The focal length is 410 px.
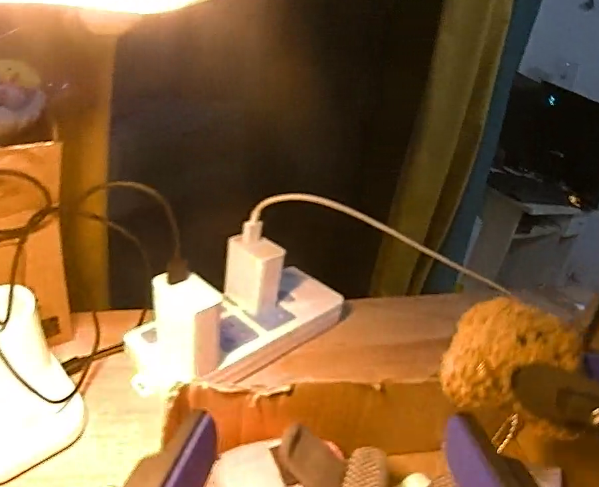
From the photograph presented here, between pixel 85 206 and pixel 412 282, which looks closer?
pixel 85 206

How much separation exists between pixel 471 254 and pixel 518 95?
70.0cm

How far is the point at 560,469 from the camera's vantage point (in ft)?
0.643

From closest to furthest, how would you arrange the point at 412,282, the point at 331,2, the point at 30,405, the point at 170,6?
the point at 170,6 < the point at 30,405 < the point at 331,2 < the point at 412,282

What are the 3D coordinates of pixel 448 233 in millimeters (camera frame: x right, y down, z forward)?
(384, -34, 1009)

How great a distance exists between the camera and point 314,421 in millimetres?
218

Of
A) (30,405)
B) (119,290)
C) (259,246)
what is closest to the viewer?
(30,405)

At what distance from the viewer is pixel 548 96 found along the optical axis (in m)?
1.478

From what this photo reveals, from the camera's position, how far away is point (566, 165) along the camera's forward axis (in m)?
1.447

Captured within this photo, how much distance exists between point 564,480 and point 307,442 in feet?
0.629

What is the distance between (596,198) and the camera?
1367mm

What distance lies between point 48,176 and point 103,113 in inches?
4.81

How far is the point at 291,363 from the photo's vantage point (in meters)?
0.320

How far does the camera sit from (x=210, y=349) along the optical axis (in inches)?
9.91

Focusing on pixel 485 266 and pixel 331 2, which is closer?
pixel 331 2

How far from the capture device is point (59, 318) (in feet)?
0.926

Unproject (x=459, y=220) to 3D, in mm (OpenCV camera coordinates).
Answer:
(415, -69, 1009)

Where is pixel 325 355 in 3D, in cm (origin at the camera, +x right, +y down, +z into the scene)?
(2.2, 9.5, 33.7)

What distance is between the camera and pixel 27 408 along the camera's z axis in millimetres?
210

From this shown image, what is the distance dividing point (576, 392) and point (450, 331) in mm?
297

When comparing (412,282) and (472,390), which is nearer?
(472,390)

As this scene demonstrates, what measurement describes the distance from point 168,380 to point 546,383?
22.3 cm

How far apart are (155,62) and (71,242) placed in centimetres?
33.0
